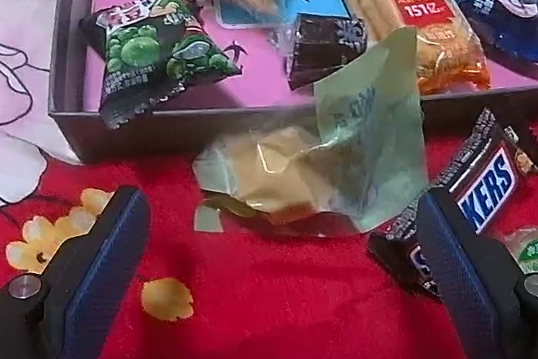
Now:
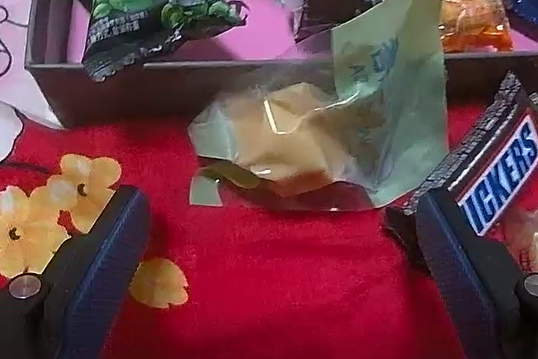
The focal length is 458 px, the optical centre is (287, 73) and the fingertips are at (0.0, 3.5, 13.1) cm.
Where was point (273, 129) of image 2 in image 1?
[265, 169]
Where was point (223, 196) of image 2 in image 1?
[223, 223]
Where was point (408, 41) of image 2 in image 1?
[384, 88]
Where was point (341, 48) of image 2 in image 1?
[322, 100]
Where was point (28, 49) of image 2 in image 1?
[50, 98]
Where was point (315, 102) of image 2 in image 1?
[302, 144]
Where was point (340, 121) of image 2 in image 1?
[324, 160]
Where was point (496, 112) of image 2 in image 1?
[472, 145]
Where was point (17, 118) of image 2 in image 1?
[41, 156]
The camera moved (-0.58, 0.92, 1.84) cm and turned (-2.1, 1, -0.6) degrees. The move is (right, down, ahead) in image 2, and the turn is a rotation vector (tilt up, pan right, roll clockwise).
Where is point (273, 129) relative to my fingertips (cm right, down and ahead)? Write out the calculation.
Same point in image 1: (265, 169)
Lens distortion: too large to triangulate
Depth ≈ 12.0 cm
Right of the camera = (x - centre x) · depth / focal length = (273 - 287) · 12.0 / 458 = -0.4 cm
Down from the camera = (y - centre y) · depth / focal length = (129 - 73) · 12.0 / 458 = 1.5 cm
Offset = (right, down, depth) - fingertips = (-0.4, 1.5, 12.0) - (0.0, 3.5, 13.1) = (-0.4, -2.0, -1.1) cm
Between the fingers? no
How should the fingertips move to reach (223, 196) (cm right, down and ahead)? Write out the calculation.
Same point in image 1: (223, 223)
Lens distortion: small
Without the rotation = (223, 223) rotated by (2.1, -1, 0.6) degrees = (214, 204)
Disparity in x = 214 - 223 = -9 px, too small to triangulate
Depth ≈ 13.5 cm
Right of the camera = (x - centre x) · depth / focal length = (223 - 287) · 13.5 / 458 = -1.9 cm
Down from the camera = (y - centre y) · depth / focal length = (196 - 73) · 13.5 / 458 = 3.6 cm
Offset = (right, down, depth) - fingertips = (-1.9, 3.6, 13.5) - (0.0, 3.5, 13.1) = (-1.9, 0.1, 0.4) cm
Between the fingers? yes
